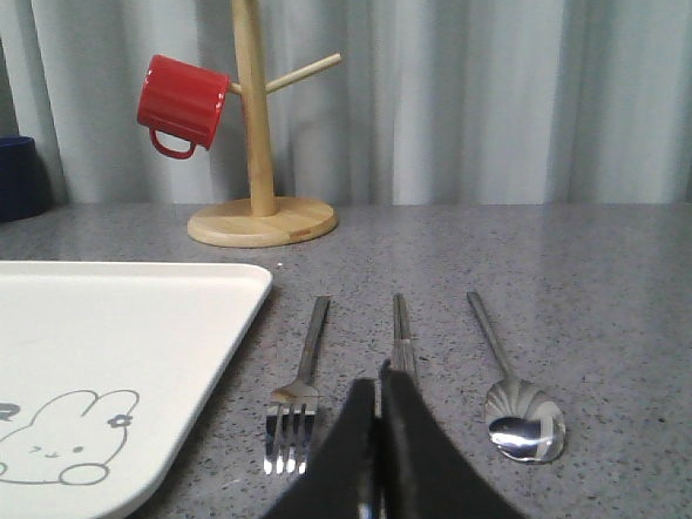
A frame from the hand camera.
Pushing the fork at (293, 403) over toward the silver spoon at (524, 423): right or left, camera view? right
If the two objects were actually the same size, which would look smaller in the image, the slim utensil handle at (321, 303) or the fork at (293, 403)? the slim utensil handle
Listing the silver spoon at (524, 423) and the fork at (293, 403) by position from left to right, someone accidentally reversed the order. Which ended up first, the fork at (293, 403) or the silver spoon at (524, 423)? the silver spoon
Under the rule 'ignore the slim utensil handle at (321, 303) unless it is the nearer of it and the silver spoon at (524, 423) to the lens', is the slim utensil handle at (321, 303) ignored? yes
Judged from the camera's view, is the sentence 'the slim utensil handle at (321, 303) is not on the gripper's right' true or false? true
